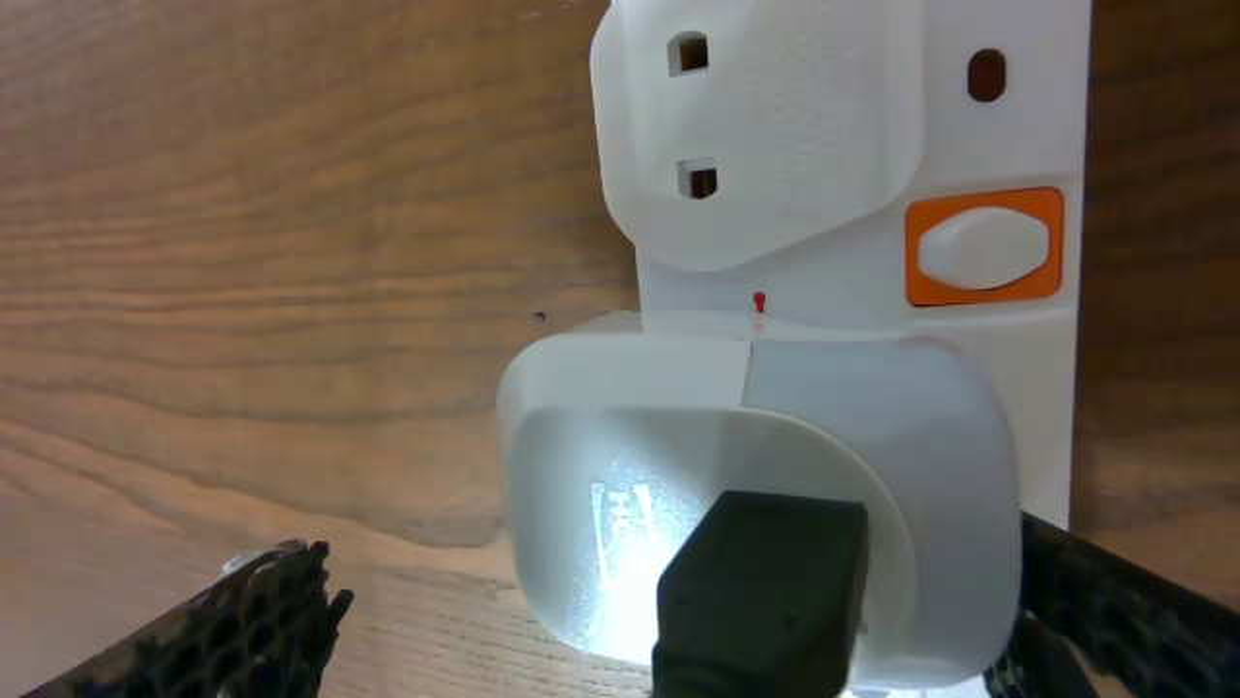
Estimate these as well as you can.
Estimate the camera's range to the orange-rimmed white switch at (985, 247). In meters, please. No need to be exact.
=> Close to 0.09 m.
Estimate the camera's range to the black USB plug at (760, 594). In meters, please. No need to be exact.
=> Close to 0.05 m.
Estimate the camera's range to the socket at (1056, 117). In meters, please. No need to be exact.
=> Close to 0.08 m.
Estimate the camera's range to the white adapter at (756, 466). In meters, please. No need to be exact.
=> Close to 0.07 m.
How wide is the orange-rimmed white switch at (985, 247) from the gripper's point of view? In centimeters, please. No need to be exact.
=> About 2 cm.
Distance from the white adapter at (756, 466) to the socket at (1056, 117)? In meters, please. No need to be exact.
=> It's about 0.06 m.
